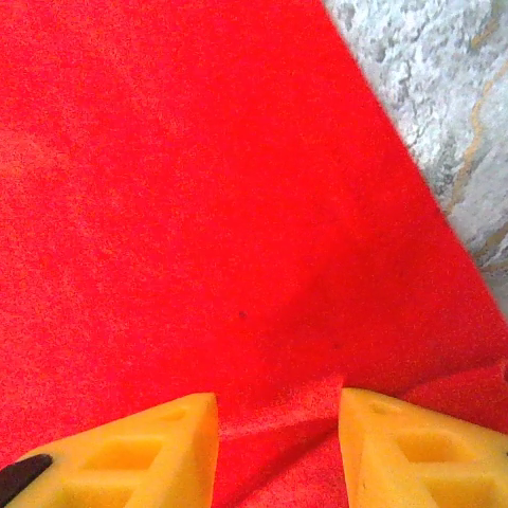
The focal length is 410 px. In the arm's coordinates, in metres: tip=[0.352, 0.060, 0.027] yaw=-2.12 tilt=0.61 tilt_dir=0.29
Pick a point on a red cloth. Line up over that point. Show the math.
Red cloth: pixel (184, 205)
Where the gripper would land: (300, 392)
Gap right in the picture ≈ -0.032 m
Gap up in the picture ≈ 0.048 m
Picture right, in the arm's axes = (cos(yaw), sin(yaw)) = (cos(-2.12), sin(-2.12)) = (-0.522, -0.853)
Picture up, in the arm's axes = (-sin(yaw), cos(yaw)) = (0.853, -0.522)
Move = gap right · picture right + gap up · picture up = -0.032 · (-0.522, -0.853) + 0.048 · (0.853, -0.522) = (0.058, 0.002) m
Goal = tip + move = (0.352, 0.060) + (0.058, 0.002) = (0.410, 0.062) m
Distance to move = √(0.058² + 0.002²) = 0.058 m
Lined up before the move (within 0.02 m)? 0.058 ≥ 0.02, so no
